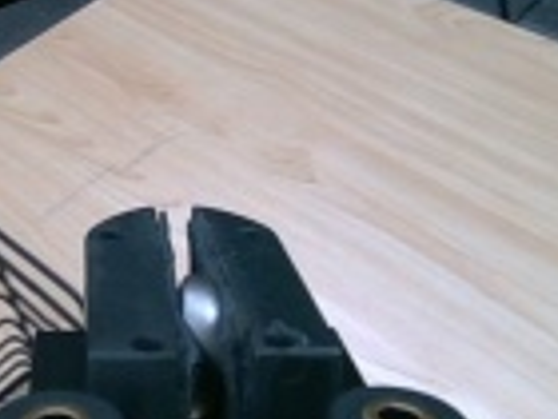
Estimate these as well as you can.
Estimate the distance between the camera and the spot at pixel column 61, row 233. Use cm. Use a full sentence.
From the viewpoint of this photo, the spot at pixel column 61, row 233 is 48.0cm away.
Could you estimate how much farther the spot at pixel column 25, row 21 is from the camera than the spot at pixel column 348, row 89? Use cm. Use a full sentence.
Subtracting the depth of the spot at pixel column 348, row 89 from that of the spot at pixel column 25, row 21 gives 99.0cm.
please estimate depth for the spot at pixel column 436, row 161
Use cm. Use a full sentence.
Seen from the camera, the spot at pixel column 436, row 161 lies at a depth of 50.7cm.
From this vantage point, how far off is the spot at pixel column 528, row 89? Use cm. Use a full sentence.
From where the picture was taken, the spot at pixel column 528, row 89 is about 54.4cm away.
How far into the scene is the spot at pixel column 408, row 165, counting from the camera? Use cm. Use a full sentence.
The range from the camera to the spot at pixel column 408, row 165 is 50.6cm.
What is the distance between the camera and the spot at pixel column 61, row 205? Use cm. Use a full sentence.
Judging by eye, the spot at pixel column 61, row 205 is 49.5cm from the camera.
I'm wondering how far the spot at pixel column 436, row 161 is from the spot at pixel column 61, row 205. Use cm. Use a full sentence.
distance from the spot at pixel column 61, row 205 to the spot at pixel column 436, row 161 is roughly 21.2cm
